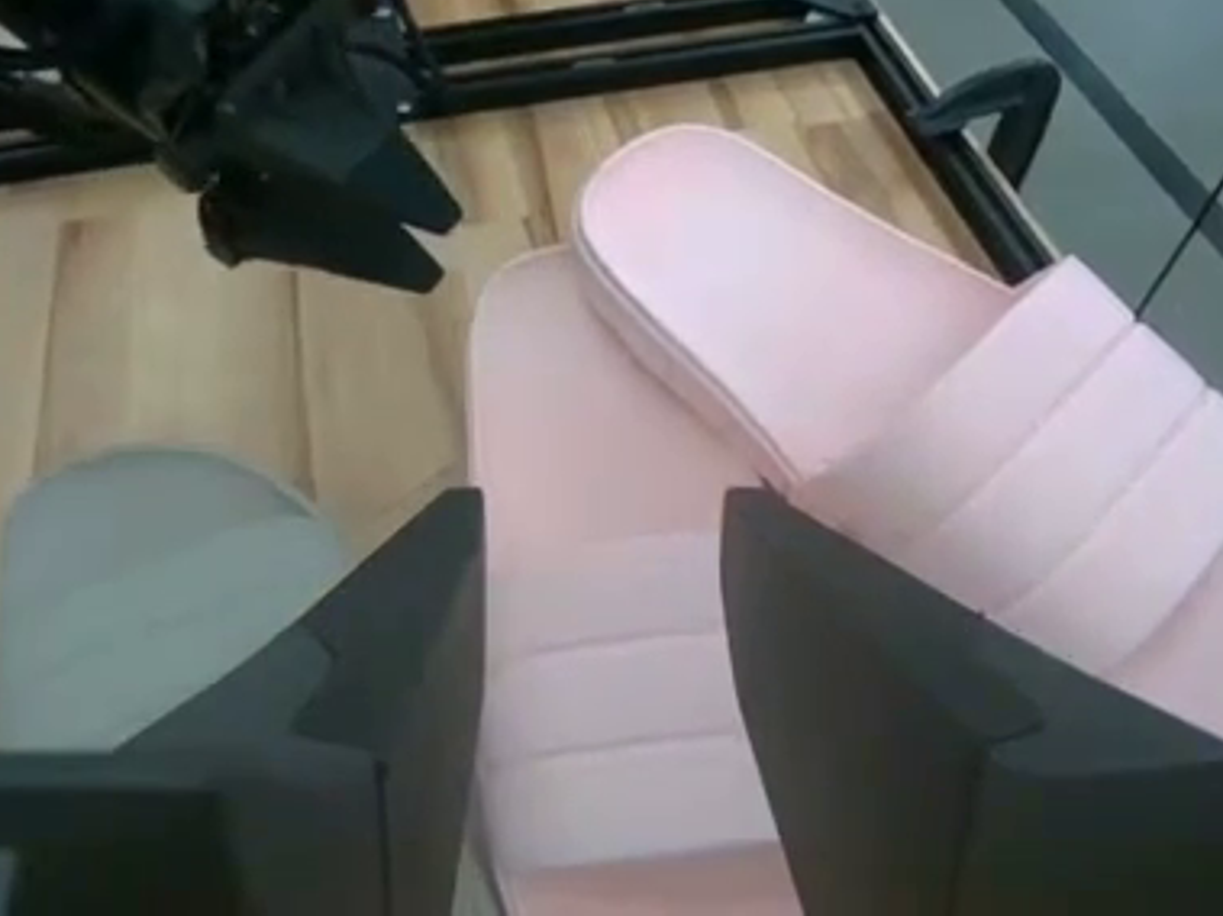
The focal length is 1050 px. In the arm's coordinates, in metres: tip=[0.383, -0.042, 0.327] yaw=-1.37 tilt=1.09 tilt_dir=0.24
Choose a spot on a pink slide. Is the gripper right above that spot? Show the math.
Pink slide: pixel (753, 340)
Spot straight below the gripper: below the image
Gap right in the image ~ 0.047 m
Gap up in the image ~ 0.139 m
Image right, in the arm's axes = (cos(yaw), sin(yaw)) = (cos(-1.37), sin(-1.37)) = (0.199, -0.980)
Image up, in the arm's axes = (-sin(yaw), cos(yaw)) = (0.980, 0.199)
Move = gap right * image right + gap up * image up = 0.047 * (0.199, -0.980) + 0.139 * (0.980, 0.199) = (0.146, -0.018) m
New position = tip + move = (0.383, -0.042) + (0.146, -0.018) = (0.529, -0.060) m
Distance to move = sqrt(0.146**2 + (-0.018)**2) = 0.147 m
Lined up (within 0.02 m)? 0.147 >= 0.02, so no
